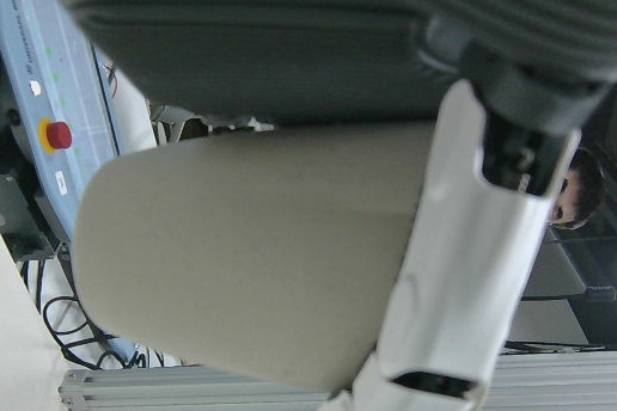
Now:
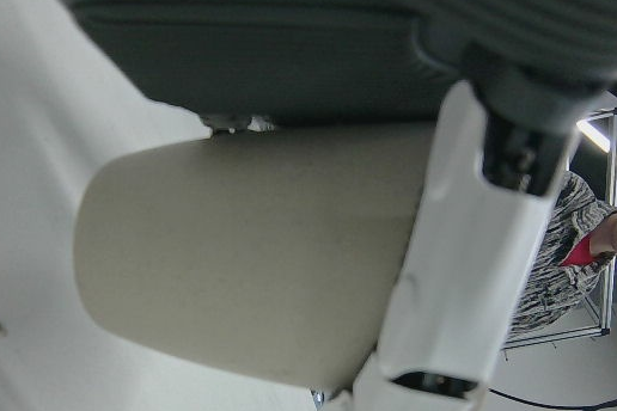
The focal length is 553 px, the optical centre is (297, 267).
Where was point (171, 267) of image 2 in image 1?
moved
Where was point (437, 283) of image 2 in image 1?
moved
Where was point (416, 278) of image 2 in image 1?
moved
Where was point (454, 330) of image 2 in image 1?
moved
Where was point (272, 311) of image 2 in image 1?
moved
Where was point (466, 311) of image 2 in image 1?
moved
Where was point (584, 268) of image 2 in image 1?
hidden
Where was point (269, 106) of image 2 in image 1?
on the gripper
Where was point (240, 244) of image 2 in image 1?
moved
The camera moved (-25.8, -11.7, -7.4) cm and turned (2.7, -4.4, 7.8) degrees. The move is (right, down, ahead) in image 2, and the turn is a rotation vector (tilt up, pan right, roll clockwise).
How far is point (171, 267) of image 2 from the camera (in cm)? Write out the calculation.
Match in image 1: it moved, so can't triangulate
Depth by eye: about 11.9 cm
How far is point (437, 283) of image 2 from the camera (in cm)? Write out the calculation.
Match in image 1: it moved, so can't triangulate
Depth by eye: about 8.1 cm
